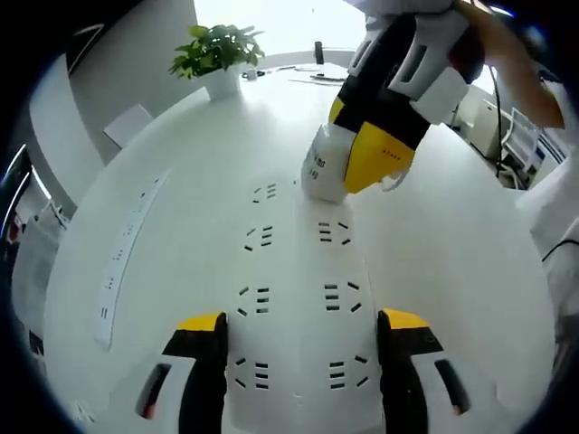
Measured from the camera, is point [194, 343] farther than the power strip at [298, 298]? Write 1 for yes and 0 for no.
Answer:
0
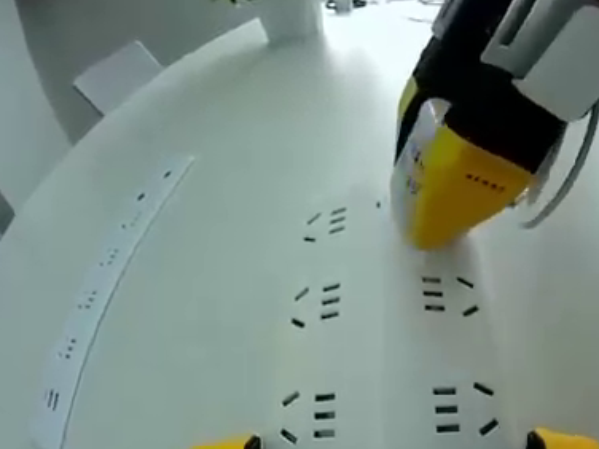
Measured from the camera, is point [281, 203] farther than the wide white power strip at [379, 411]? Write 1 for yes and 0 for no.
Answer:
1
